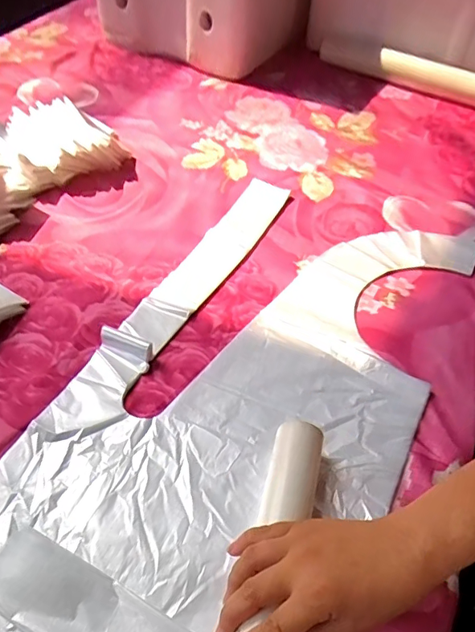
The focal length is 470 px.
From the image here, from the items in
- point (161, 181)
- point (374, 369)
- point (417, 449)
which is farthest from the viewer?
point (161, 181)

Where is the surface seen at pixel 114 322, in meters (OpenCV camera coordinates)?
(-0.127, 0.013, 0.493)

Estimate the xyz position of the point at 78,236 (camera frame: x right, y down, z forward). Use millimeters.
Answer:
(-187, -81, 586)

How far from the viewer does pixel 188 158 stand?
0.715 m

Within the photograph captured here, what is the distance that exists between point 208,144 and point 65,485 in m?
0.535

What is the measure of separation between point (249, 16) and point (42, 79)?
1.075 ft

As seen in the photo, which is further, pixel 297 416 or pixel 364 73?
pixel 364 73

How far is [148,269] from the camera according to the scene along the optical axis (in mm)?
553

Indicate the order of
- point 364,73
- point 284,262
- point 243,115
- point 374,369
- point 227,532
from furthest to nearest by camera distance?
point 364,73 > point 243,115 > point 284,262 > point 374,369 > point 227,532

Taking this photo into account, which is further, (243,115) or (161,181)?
(243,115)

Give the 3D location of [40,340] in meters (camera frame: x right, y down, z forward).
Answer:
(-0.194, 0.030, 0.465)

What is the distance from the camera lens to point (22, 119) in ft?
2.094

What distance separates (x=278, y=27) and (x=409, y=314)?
0.556 m

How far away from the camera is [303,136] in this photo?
0.774 metres

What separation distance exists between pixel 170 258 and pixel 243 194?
0.138 m

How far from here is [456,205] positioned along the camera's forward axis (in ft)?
2.191

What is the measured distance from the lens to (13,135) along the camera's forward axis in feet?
2.041

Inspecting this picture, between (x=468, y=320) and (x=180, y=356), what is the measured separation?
31.0cm

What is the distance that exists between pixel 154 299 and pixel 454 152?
1.692ft

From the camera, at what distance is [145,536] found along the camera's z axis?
1.069 feet

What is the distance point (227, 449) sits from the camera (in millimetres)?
389

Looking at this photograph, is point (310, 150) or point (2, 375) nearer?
point (2, 375)

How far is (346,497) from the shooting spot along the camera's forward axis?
361 mm
